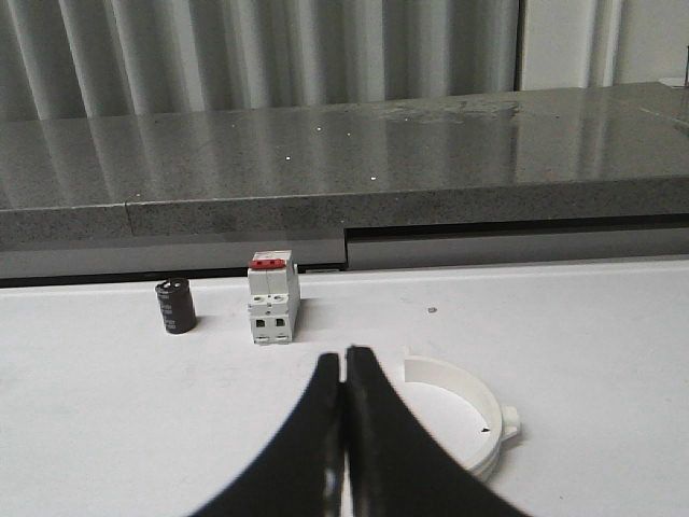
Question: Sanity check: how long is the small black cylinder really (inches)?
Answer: Physically, the small black cylinder is about 2.0 inches in length.

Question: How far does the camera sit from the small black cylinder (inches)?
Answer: The distance from the camera to the small black cylinder is 19.3 inches.

